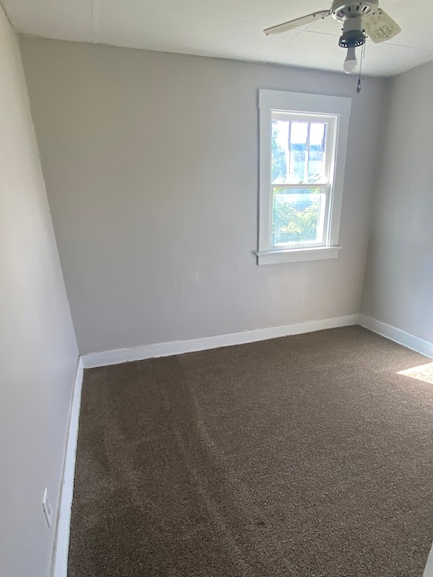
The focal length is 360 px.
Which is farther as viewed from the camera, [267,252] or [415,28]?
[267,252]

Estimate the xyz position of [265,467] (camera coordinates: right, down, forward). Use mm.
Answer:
(271, 990, 1827)

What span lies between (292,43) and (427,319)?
238 cm

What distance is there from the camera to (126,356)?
10.3 feet

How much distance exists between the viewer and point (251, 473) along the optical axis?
70.6 inches

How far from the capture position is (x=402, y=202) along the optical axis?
3259mm

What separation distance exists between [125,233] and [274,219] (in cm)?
134

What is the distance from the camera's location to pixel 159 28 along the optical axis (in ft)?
7.87

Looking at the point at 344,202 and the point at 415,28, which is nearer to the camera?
the point at 415,28

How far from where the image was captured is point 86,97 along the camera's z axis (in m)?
2.70

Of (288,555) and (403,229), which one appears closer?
(288,555)

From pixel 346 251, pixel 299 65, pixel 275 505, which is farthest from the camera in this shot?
pixel 346 251

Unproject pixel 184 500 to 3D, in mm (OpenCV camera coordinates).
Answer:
(-157, 1054, 1647)

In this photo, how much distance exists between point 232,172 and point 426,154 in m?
1.61

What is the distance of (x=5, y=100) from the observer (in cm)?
193

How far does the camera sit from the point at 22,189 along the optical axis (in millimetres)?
1962

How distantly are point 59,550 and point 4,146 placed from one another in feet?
5.75

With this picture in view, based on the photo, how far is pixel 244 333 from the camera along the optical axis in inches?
136

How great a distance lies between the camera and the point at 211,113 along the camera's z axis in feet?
9.77

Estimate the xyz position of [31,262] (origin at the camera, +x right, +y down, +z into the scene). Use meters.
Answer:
(-0.92, -0.11, 1.86)

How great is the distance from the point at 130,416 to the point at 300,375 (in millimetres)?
1359

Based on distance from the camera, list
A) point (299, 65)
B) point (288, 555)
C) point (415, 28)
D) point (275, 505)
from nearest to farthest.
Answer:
point (288, 555) < point (275, 505) < point (415, 28) < point (299, 65)

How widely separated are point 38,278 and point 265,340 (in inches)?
86.7
